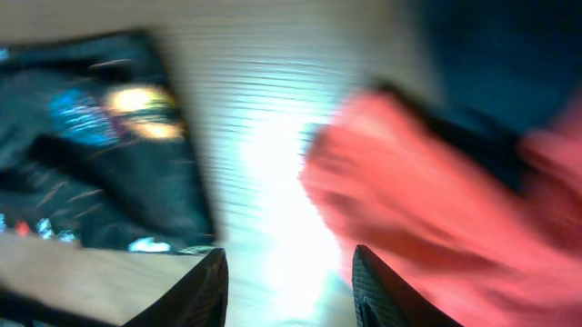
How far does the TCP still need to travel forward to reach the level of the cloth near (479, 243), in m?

0.068

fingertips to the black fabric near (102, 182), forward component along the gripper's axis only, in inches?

5.3

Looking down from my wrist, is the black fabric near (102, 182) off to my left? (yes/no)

yes

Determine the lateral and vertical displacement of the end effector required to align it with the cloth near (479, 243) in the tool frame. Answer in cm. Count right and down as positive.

(11.4, 4.6)

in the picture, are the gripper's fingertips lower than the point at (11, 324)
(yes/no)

no

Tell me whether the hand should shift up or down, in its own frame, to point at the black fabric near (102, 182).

down

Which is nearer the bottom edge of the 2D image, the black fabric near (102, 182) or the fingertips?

the fingertips

